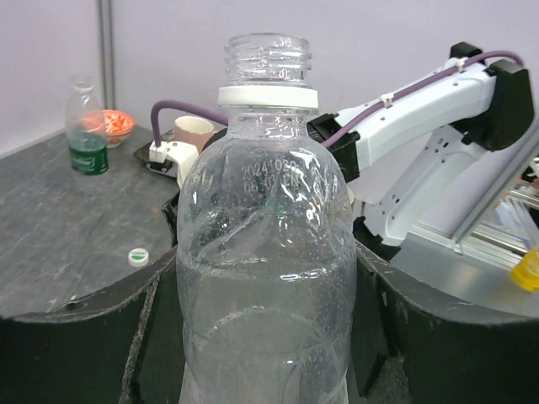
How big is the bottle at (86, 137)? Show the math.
Actual span ≈ 17.4 cm
Edge pixels: (79, 76), (91, 175)
Span in pixels = sqrt((91 - 79)^2 + (175 - 76)^2) = 100 px
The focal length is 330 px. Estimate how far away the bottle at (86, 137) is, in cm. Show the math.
Distance from the camera = focal length * actual span / span in pixels = 330 * 17.4 / 100 = 57.4 cm
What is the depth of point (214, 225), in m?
0.09
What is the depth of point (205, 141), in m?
0.72
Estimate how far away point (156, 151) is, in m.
0.37
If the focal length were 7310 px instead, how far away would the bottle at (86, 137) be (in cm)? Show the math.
Distance from the camera = focal length * actual span / span in pixels = 7310 * 17.4 / 100 = 1271.9 cm
